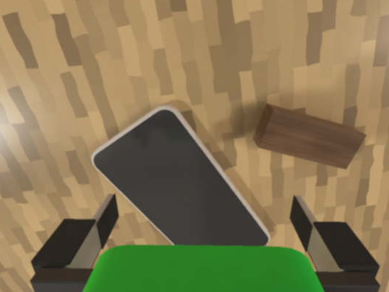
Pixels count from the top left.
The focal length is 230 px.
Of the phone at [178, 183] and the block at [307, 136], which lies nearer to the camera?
block
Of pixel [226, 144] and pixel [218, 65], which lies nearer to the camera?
pixel [218, 65]
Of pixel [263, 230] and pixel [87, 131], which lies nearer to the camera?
pixel [87, 131]
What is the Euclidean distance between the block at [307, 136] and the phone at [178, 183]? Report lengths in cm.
10.0
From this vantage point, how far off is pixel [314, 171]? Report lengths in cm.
19.0
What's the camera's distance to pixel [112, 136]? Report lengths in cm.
17.5
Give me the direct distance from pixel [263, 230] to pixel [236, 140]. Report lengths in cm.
8.7
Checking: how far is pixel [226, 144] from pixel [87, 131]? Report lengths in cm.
10.3
